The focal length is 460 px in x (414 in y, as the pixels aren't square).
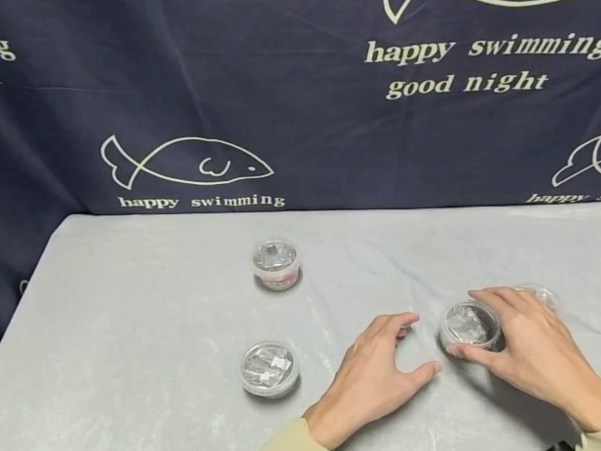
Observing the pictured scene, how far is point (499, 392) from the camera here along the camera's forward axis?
522 millimetres

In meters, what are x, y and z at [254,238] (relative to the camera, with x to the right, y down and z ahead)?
(-0.071, 0.024, 0.725)

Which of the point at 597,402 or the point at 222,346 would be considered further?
the point at 222,346

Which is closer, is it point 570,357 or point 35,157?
point 570,357

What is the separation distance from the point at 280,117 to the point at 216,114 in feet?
0.25

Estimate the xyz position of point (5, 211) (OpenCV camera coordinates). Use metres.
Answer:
(-0.400, -0.020, 0.661)

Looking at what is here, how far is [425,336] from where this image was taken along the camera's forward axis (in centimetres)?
57.4

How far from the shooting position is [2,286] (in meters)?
0.66

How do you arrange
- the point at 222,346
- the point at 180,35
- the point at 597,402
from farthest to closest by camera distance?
the point at 222,346, the point at 180,35, the point at 597,402

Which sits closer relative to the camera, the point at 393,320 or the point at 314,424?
the point at 314,424

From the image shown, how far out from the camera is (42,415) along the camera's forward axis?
56.5cm

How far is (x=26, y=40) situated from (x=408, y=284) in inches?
21.63

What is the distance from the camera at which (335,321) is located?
1.985ft

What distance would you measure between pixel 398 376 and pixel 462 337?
0.10 metres

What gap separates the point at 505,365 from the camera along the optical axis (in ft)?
1.44

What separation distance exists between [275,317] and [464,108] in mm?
382

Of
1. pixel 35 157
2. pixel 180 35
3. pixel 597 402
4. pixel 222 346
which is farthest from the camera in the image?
pixel 35 157

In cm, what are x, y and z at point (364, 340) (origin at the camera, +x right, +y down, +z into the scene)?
(6.9, 13.8, 48.7)

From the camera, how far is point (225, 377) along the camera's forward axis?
0.57 metres

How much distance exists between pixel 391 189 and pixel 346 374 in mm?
326

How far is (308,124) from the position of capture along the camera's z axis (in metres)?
0.56

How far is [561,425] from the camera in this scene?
1.621ft

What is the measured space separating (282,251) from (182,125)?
0.718 ft
